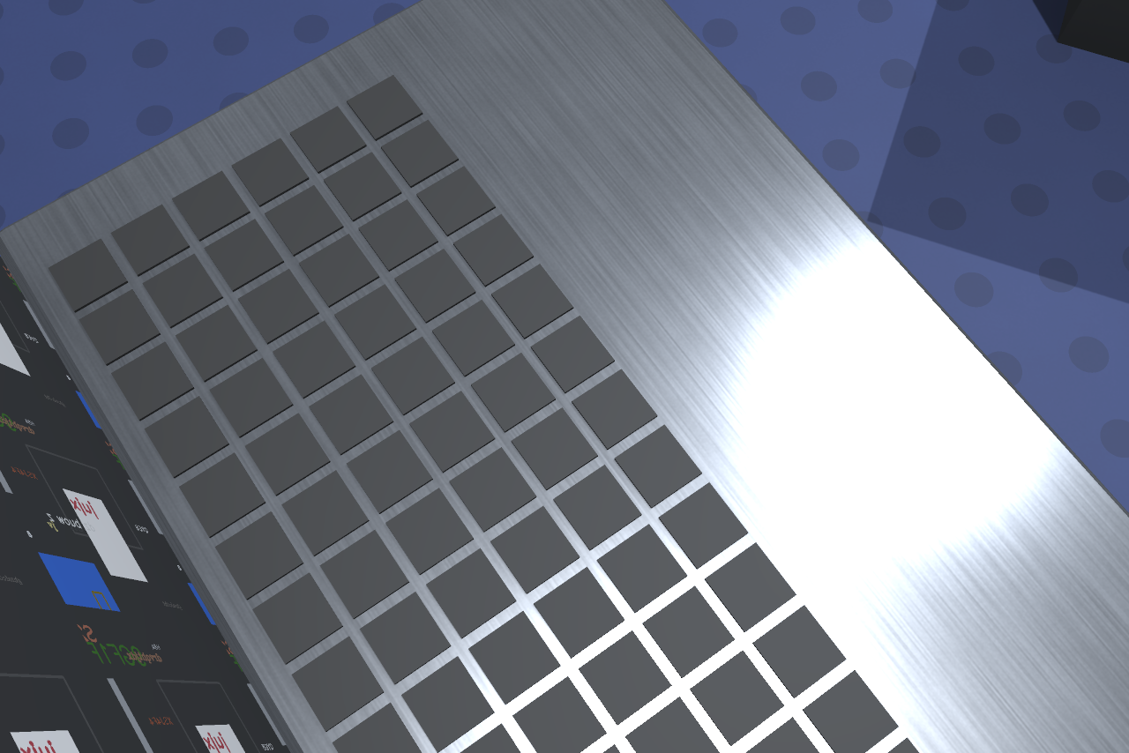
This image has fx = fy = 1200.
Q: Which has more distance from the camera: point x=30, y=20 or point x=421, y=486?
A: point x=30, y=20
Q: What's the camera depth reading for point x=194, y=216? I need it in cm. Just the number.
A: 33.4
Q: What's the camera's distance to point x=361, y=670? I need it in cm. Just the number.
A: 28.7
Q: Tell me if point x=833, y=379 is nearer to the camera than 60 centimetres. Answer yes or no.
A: Yes.
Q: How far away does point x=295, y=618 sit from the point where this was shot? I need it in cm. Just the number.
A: 29.2
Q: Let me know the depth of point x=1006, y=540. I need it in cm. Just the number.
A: 29.9
